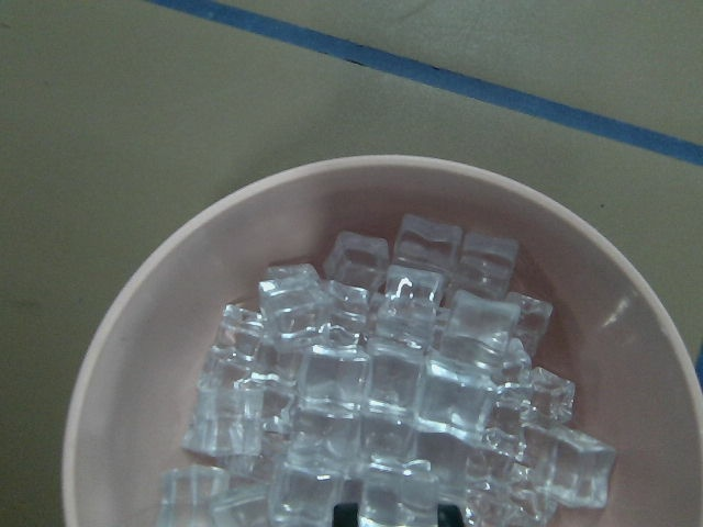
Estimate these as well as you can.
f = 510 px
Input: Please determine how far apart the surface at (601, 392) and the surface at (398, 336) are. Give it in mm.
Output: The distance is about 81mm.
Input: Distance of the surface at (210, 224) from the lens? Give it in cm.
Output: It's 16.1cm away.
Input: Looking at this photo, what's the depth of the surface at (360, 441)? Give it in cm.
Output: 19.7cm from the camera.
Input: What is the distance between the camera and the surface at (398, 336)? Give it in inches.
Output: The depth is 7.8in.
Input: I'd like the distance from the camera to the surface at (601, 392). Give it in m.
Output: Somewhere near 0.197m.
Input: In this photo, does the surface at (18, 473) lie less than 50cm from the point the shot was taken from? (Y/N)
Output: Y
